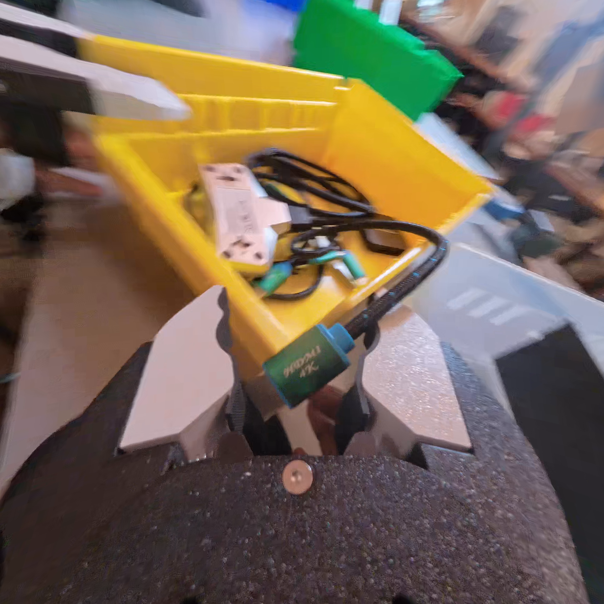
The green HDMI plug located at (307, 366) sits 97 millimetres from the camera.
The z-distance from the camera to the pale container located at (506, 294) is 207 millimetres.
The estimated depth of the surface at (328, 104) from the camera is 300 millimetres.
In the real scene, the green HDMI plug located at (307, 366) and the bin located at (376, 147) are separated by 325 millimetres, point to point.
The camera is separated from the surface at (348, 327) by 100 millimetres.
